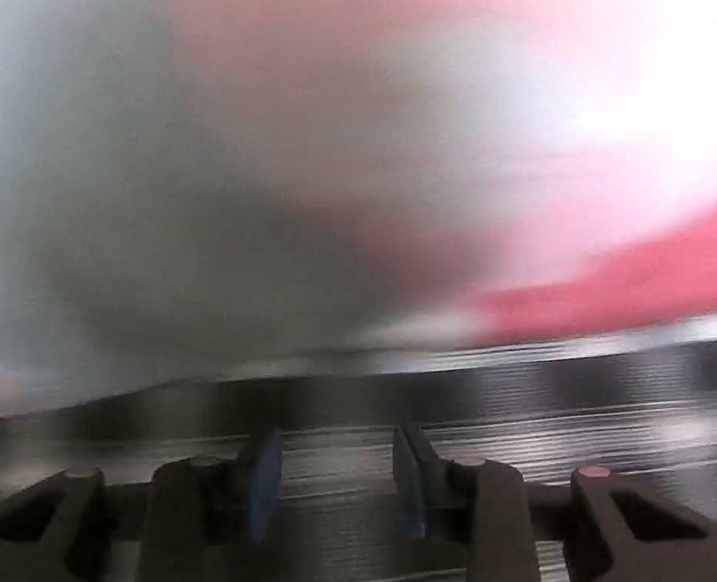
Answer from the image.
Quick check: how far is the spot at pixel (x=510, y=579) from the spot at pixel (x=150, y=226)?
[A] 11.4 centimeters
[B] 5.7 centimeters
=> [A]
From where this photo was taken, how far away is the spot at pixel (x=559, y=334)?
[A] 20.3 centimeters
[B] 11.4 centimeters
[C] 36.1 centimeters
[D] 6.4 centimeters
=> [A]
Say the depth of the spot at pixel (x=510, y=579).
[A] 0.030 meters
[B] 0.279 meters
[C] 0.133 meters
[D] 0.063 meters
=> [D]
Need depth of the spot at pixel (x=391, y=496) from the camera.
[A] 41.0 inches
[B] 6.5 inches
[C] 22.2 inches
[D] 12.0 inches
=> [B]
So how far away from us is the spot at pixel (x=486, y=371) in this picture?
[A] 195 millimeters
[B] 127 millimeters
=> [A]
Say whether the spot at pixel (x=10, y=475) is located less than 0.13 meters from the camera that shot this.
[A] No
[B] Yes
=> [A]
